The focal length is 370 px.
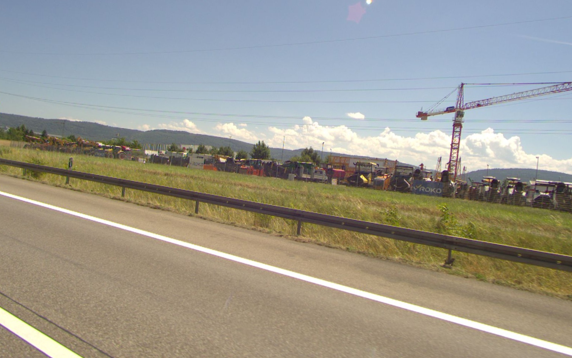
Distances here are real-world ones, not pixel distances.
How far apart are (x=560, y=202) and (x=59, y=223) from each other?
160ft

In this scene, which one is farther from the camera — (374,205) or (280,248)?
(374,205)

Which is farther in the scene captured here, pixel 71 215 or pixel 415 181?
pixel 415 181

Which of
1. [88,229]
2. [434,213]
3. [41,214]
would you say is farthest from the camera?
[434,213]

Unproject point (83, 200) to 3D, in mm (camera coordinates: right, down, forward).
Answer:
(-6955, 692, 12634)

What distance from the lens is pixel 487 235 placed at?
1165cm

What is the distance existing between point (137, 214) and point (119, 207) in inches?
51.8

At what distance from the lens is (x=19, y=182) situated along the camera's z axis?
15.7 metres

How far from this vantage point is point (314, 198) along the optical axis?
1535 cm

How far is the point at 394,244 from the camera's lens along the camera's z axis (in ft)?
36.3

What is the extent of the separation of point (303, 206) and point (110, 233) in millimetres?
6670

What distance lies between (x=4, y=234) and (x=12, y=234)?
123 mm

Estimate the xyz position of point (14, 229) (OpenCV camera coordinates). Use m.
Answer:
(-4.98, 0.89, 6.73)

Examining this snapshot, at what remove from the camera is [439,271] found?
8221mm

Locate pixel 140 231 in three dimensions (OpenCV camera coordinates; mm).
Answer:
(-3367, 1168, 8531)

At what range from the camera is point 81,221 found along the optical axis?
850 cm

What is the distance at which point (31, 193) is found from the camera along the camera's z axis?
12.5 metres

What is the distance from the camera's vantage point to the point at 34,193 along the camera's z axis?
12542 mm

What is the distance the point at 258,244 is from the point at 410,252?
201 inches

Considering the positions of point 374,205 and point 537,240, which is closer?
point 537,240

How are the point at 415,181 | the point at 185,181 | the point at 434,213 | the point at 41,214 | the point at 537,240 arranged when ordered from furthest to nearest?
the point at 415,181, the point at 185,181, the point at 434,213, the point at 537,240, the point at 41,214

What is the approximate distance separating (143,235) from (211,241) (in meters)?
1.54

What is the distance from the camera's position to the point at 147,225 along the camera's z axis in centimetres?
917
